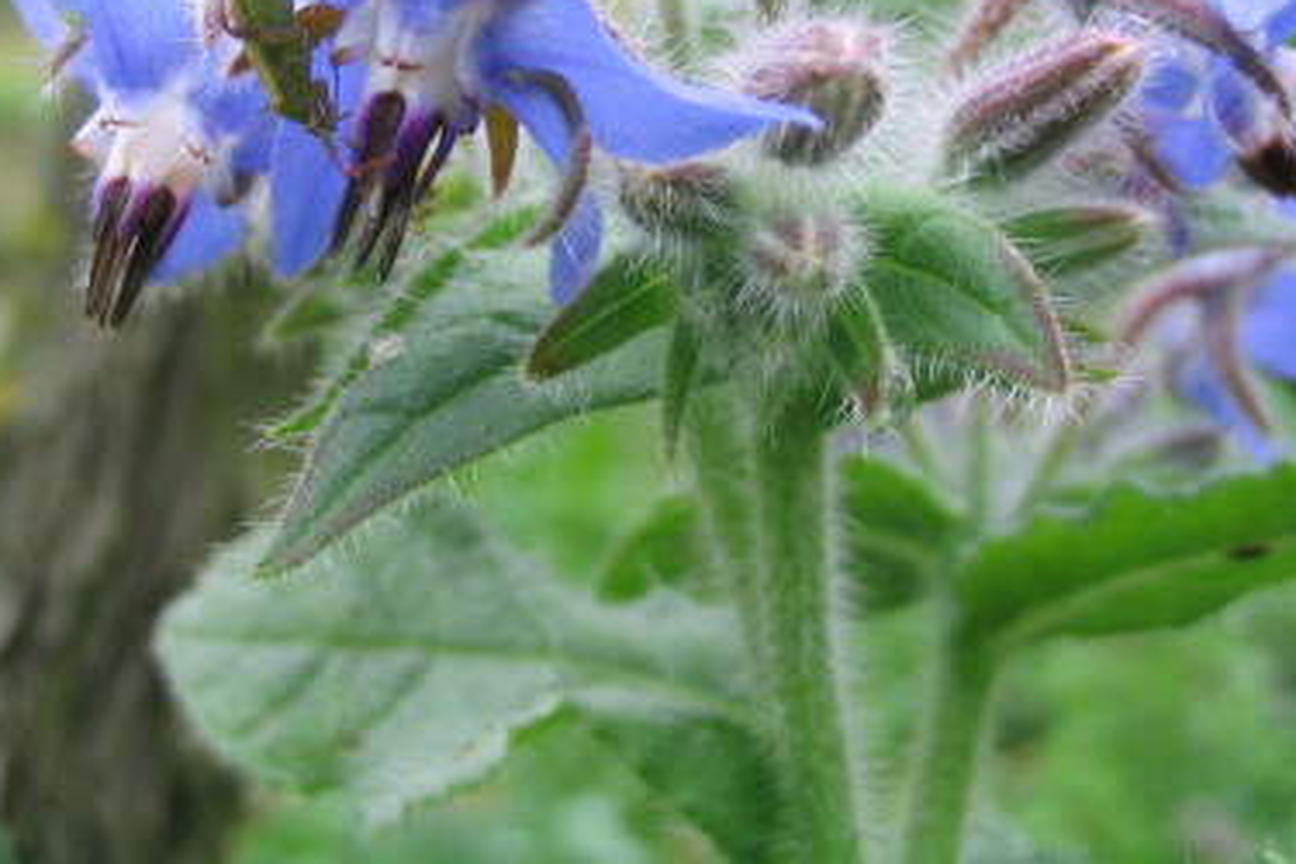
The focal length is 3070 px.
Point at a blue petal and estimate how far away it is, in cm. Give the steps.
Pixel: (620, 84)
Edges: (485, 25), (820, 122)
Span in the image = sqrt((820 - 485)^2 + (122 - 25)^2) = 349 px
Real span ≈ 1.3 cm
Depth = focal length * real span / span in the image = 3070 * 1.3 / 349 = 11.4 cm
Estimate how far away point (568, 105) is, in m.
0.115
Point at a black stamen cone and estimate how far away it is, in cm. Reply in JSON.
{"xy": [388, 177], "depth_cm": 11.5}
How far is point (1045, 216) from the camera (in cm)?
13.2
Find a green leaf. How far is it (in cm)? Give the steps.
Pixel: (426, 665)
Edges: (164, 658), (730, 665)
Span in the image = sqrt((730 - 164)^2 + (665 - 658)^2) = 566 px
Real span ≈ 3.0 cm
Depth = focal length * real span / span in the image = 3070 * 3.0 / 566 = 16.3 cm
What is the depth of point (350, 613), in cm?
16.6
